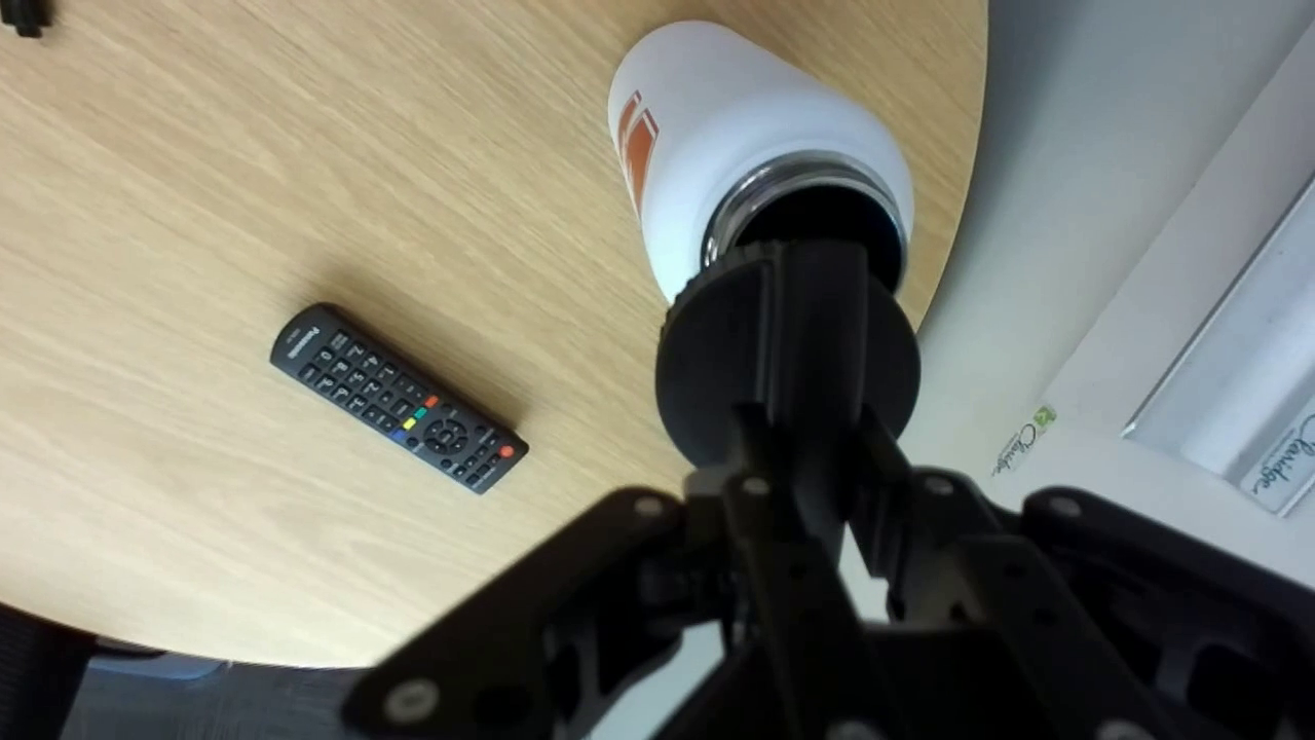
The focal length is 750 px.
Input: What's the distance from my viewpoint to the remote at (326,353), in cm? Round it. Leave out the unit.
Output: 43
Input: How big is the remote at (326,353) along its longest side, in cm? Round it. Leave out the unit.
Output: 16
